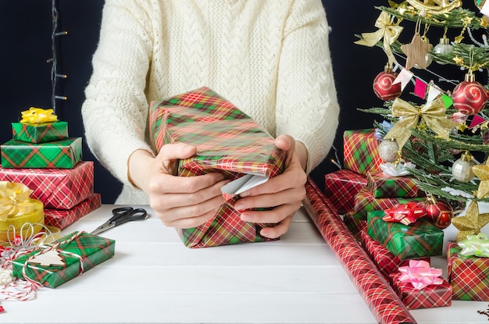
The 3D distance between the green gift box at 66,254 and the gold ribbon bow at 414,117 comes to sixty-six centimetres.
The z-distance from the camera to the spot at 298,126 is two hundred sixteen centimetres.
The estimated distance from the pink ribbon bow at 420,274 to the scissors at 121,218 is sixty-seven centimetres.
